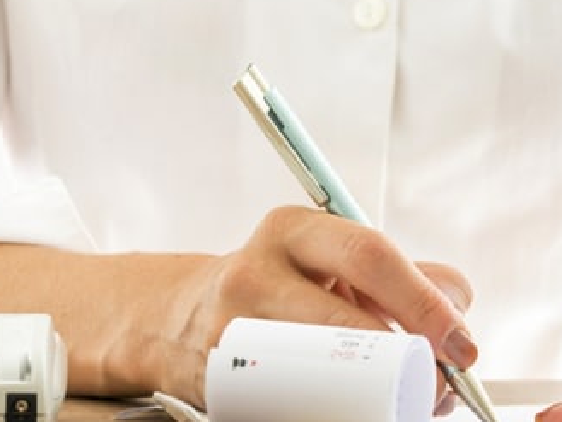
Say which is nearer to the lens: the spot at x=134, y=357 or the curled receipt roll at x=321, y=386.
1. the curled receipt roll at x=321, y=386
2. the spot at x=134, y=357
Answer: 1.
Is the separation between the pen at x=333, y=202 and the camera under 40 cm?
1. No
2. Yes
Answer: 1.
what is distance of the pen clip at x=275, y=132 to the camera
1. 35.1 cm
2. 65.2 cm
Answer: 2.
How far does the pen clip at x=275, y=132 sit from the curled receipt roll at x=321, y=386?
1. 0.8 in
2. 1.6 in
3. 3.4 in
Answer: 3.
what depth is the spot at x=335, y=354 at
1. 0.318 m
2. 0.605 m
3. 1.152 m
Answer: 2.
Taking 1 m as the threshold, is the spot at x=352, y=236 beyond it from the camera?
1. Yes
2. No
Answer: 2.
